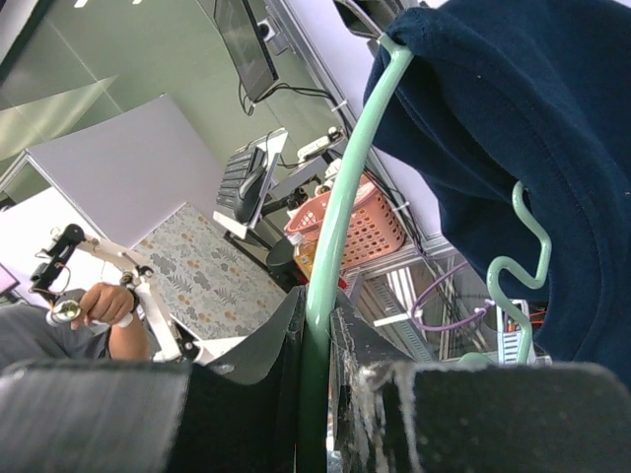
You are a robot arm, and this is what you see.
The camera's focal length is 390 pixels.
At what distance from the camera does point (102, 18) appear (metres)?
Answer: 2.507 metres
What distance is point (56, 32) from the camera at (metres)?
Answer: 2.557 metres
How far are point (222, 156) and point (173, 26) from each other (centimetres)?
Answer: 88.0 centimetres
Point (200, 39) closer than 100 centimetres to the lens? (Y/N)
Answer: N
